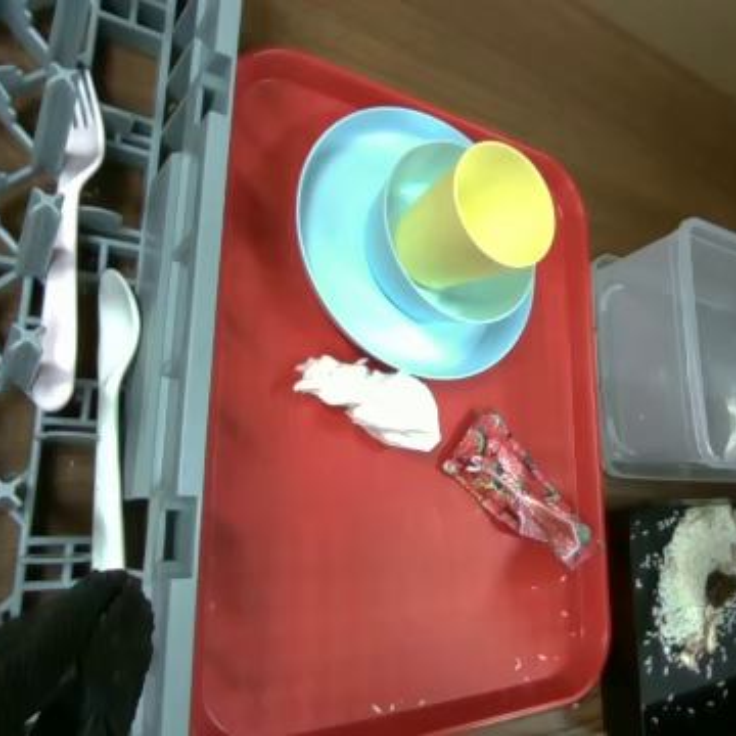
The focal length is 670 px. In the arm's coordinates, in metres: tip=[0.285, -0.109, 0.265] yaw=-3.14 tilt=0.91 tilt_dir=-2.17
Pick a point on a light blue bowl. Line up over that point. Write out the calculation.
Light blue bowl: at (477, 303)
Where the gripper would land: (160, 563)
Error right in the picture ≈ 0.180 m
Error up in the picture ≈ 0.155 m
Picture right, in the arm's axes = (cos(yaw), sin(yaw)) = (cos(-3.14), sin(-3.14)) = (-1.000, -0.002)
Picture up, in the arm's axes = (-sin(yaw), cos(yaw)) = (0.002, -1.000)
Move = error right * picture right + error up * picture up = 0.180 * (-1.000, -0.002) + 0.155 * (0.002, -1.000) = (-0.180, -0.155) m
Target = tip + move = (0.285, -0.109) + (-0.180, -0.155) = (0.105, -0.264) m
Distance to move = sqrt((-0.180)^2 + (-0.155)^2) = 0.238 m
Lined up before moving (within 0.02 m)? 0.238 >= 0.02, so no
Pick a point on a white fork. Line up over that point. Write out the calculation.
White fork: at (54, 379)
Where the gripper would land: (160, 563)
Error right in the picture ≈ -0.039 m
Error up in the picture ≈ 0.074 m
Picture right, in the arm's axes = (cos(yaw), sin(yaw)) = (cos(-3.14), sin(-3.14)) = (-1.000, -0.002)
Picture up, in the arm's axes = (-sin(yaw), cos(yaw)) = (0.002, -1.000)
Move = error right * picture right + error up * picture up = -0.039 * (-1.000, -0.002) + 0.074 * (0.002, -1.000) = (0.039, -0.074) m
Target = tip + move = (0.285, -0.109) + (0.039, -0.074) = (0.324, -0.183) m
Distance to move = sqrt(0.039^2 + (-0.074)^2) = 0.084 m
Lined up before moving (within 0.02 m)? 0.084 >= 0.02, so no
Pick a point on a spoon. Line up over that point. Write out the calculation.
Spoon: at (119, 309)
Where the gripper would land: (160, 563)
Error right in the picture ≈ -0.018 m
Error up in the picture ≈ 0.110 m
Picture right, in the arm's axes = (cos(yaw), sin(yaw)) = (cos(-3.14), sin(-3.14)) = (-1.000, -0.002)
Picture up, in the arm's axes = (-sin(yaw), cos(yaw)) = (0.002, -1.000)
Move = error right * picture right + error up * picture up = -0.018 * (-1.000, -0.002) + 0.110 * (0.002, -1.000) = (0.018, -0.110) m
Target = tip + move = (0.285, -0.109) + (0.018, -0.110) = (0.303, -0.219) m
Distance to move = sqrt(0.018^2 + (-0.110)^2) = 0.111 m
Lined up before moving (within 0.02 m)? 0.111 >= 0.02, so no
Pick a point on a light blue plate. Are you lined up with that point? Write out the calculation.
Light blue plate: at (446, 350)
Where the gripper would land: (160, 563)
Error right in the picture ≈ 0.180 m
Error up in the picture ≈ 0.132 m
Picture right, in the arm's axes = (cos(yaw), sin(yaw)) = (cos(-3.14), sin(-3.14)) = (-1.000, -0.002)
Picture up, in the arm's axes = (-sin(yaw), cos(yaw)) = (0.002, -1.000)
Move = error right * picture right + error up * picture up = 0.180 * (-1.000, -0.002) + 0.132 * (0.002, -1.000) = (-0.180, -0.132) m
Target = tip + move = (0.285, -0.109) + (-0.180, -0.132) = (0.105, -0.241) m
Distance to move = sqrt((-0.180)^2 + (-0.132)^2) = 0.223 m
Lined up (within 0.02 m)? 0.223 >= 0.02, so no
